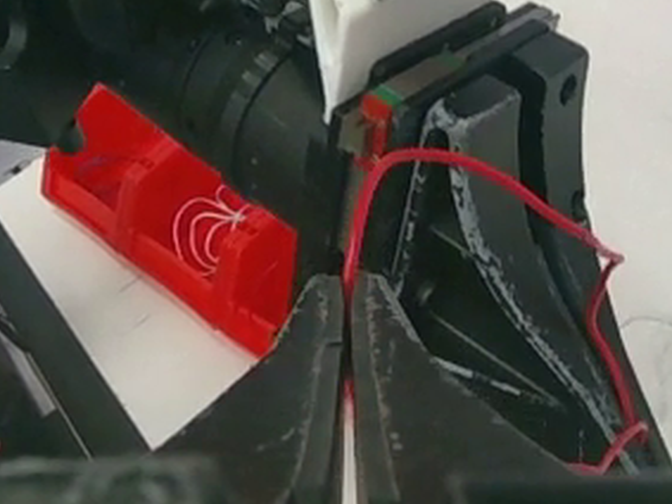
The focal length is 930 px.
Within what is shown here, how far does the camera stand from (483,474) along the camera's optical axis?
7.9cm

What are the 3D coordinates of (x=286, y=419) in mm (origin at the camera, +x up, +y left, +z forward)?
(-16, 5, 89)

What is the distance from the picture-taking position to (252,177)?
25.2 centimetres

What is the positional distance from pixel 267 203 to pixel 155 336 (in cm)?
46.3

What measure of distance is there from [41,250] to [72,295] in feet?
0.221

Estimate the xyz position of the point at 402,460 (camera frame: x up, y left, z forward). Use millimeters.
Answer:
(-17, -6, 78)

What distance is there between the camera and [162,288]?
688 millimetres

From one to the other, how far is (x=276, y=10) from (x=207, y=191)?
500mm

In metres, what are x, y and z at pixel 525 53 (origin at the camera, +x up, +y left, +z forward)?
(0.047, -0.045, 0.214)

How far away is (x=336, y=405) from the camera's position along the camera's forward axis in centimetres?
9.5

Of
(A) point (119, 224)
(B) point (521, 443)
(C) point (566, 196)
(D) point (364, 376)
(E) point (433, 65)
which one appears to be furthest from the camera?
(A) point (119, 224)

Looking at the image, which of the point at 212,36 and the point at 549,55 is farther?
the point at 212,36

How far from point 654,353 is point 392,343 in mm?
509

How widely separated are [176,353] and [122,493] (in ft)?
2.168

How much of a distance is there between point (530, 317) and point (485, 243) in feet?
0.077

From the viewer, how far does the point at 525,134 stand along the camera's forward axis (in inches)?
8.60

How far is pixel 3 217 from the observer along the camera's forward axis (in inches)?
32.74

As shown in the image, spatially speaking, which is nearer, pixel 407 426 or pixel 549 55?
pixel 407 426

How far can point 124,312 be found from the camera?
0.722 metres

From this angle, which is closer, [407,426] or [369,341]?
[407,426]

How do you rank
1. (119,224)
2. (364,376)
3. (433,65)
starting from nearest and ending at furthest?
(364,376), (433,65), (119,224)

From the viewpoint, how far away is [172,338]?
27.25 inches

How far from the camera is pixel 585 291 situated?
23.4 centimetres
